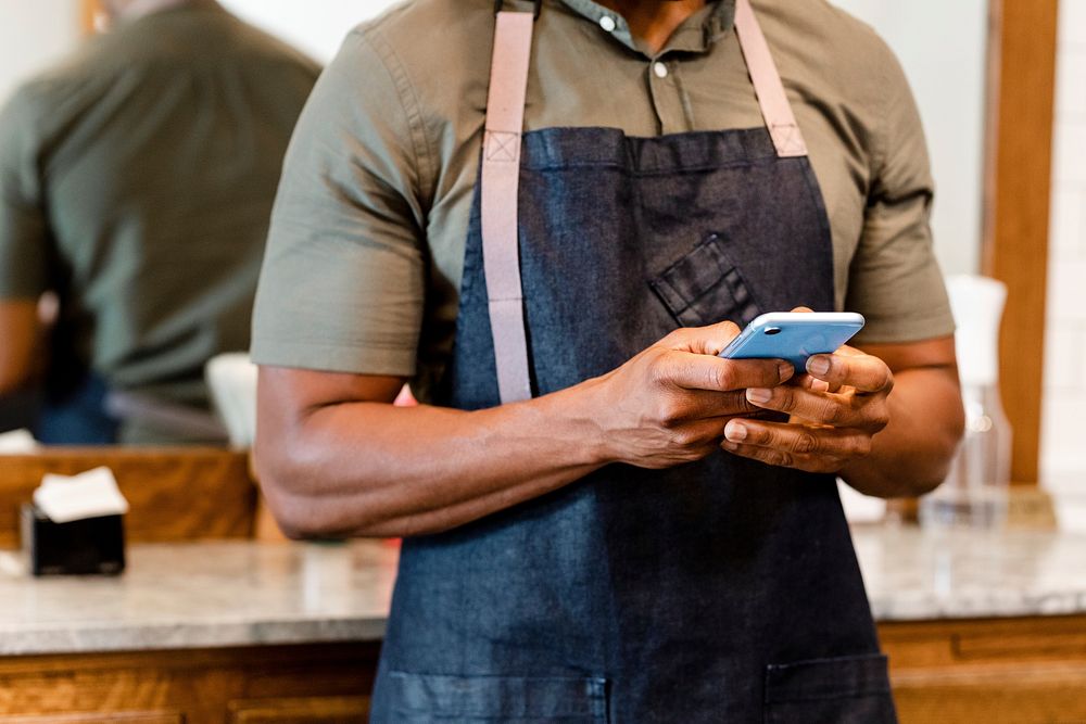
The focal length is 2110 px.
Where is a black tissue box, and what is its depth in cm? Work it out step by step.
Pixel: (73, 544)
Endpoints: (23, 538), (124, 550)
Size in pixels = √((124 - 23)² + (550 - 538)²) = 102 px
Actual size ≈ 10.3 cm
Distance = focal length × actual size / size in pixels = 2110 × 10.3 / 102 = 213.1 cm
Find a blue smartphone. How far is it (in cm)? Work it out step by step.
Pixel: (794, 335)
Endpoints: (720, 353), (862, 324)
Size in pixels = √((862 - 720)² + (353 - 324)²) = 145 px
Actual size ≈ 10.1 cm
Distance = focal length × actual size / size in pixels = 2110 × 10.1 / 145 = 147.0 cm
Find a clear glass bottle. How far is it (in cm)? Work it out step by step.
Pixel: (983, 416)
Endpoints: (970, 526), (981, 277)
Size in pixels = √((981 - 970)² + (526 - 277)²) = 249 px
Actual size ≈ 29.4 cm
Distance = focal length × actual size / size in pixels = 2110 × 29.4 / 249 = 249.1 cm
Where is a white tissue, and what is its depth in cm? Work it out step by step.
Pixel: (79, 496)
Endpoints: (34, 498), (124, 496)
Size in pixels = √((124 - 34)² + (498 - 496)²) = 90 px
Actual size ≈ 9.2 cm
Distance = focal length × actual size / size in pixels = 2110 × 9.2 / 90 = 215.7 cm
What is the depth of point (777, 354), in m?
1.50
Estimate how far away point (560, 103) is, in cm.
170.1
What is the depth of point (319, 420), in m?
1.67
